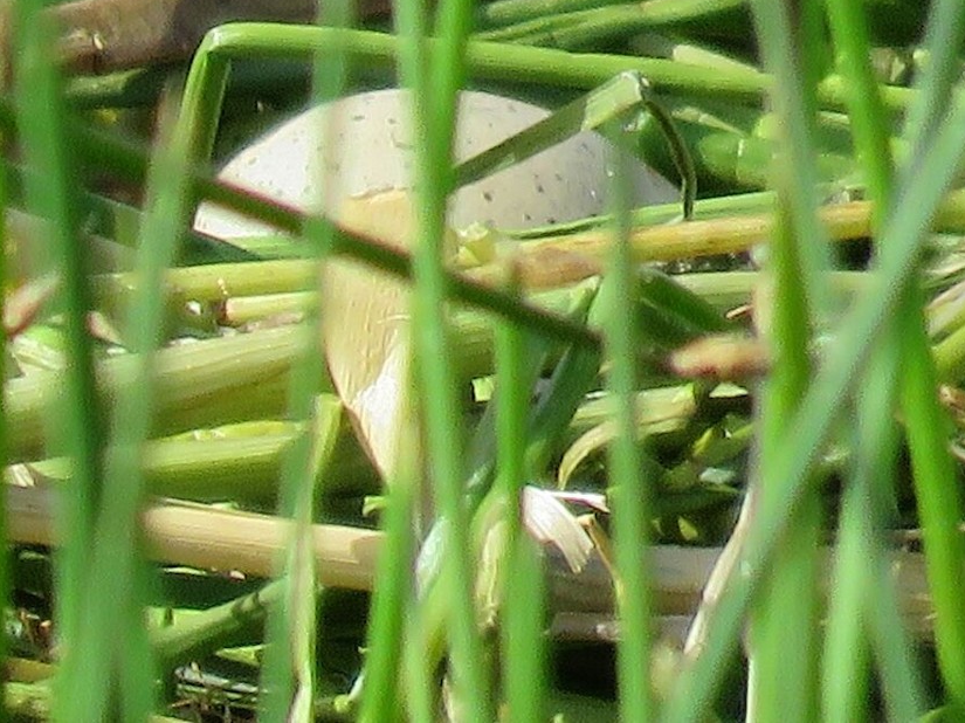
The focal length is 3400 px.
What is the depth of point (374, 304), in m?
0.29
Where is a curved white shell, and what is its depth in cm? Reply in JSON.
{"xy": [388, 160], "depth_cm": 35.1}
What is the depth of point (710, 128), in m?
0.36
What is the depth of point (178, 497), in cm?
30.2
